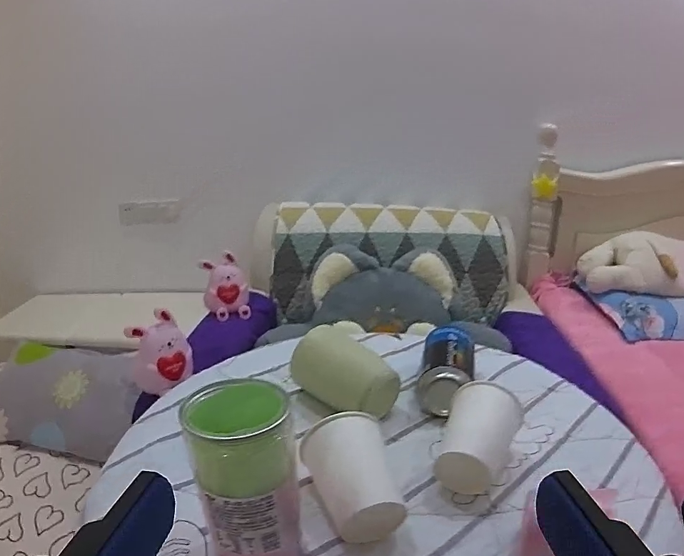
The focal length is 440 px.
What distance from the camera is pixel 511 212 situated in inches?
51.68

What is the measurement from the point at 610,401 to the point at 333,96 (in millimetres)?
1094

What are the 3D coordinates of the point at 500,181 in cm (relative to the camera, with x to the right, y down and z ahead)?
(48.5, -31.2, 128.5)

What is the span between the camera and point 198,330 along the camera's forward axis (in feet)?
3.241

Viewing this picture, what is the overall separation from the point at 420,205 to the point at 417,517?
112.4 cm

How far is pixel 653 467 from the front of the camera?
13.34 inches

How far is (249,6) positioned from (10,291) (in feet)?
5.064

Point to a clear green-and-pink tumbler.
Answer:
[245,472]

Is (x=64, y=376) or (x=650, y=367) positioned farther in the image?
(x=64, y=376)

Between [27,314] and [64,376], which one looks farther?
[27,314]

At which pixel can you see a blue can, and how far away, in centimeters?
(448,364), 43.5 centimeters

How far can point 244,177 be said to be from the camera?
1.364m

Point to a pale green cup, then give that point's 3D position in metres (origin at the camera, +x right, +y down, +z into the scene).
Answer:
(345, 371), at (0.003, 0.094, 0.437)

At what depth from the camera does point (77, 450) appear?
2.967 feet

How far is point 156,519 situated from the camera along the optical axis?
0.302 ft

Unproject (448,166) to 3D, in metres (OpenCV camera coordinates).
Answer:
(0.320, -0.345, 1.292)

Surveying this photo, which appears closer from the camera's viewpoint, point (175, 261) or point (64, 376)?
point (64, 376)

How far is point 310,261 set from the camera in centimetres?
120.5

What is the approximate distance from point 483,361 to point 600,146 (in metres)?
1.071

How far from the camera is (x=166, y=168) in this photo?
1375 millimetres
